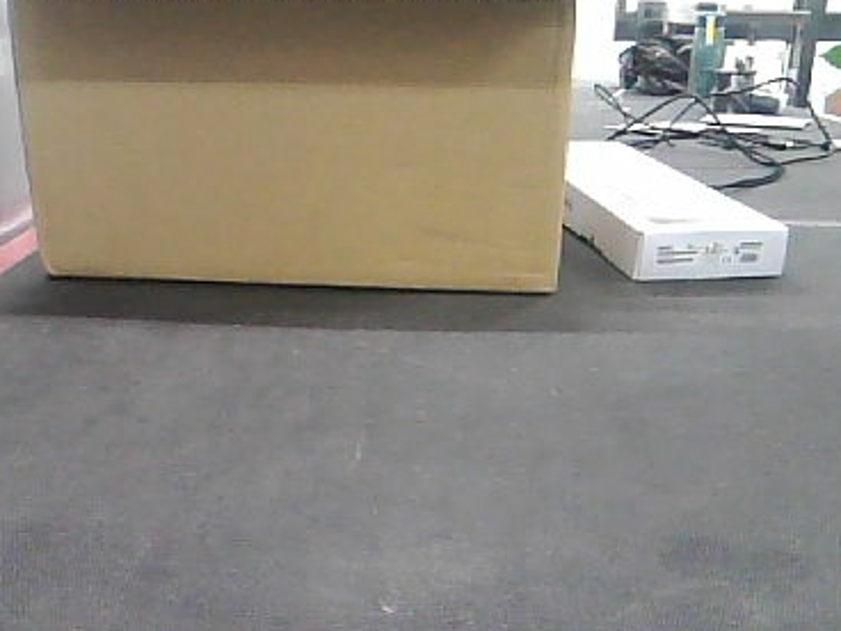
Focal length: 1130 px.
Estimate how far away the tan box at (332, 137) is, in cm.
93.5
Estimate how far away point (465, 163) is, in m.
0.94
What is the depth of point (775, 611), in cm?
48.5
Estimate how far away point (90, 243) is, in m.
0.99
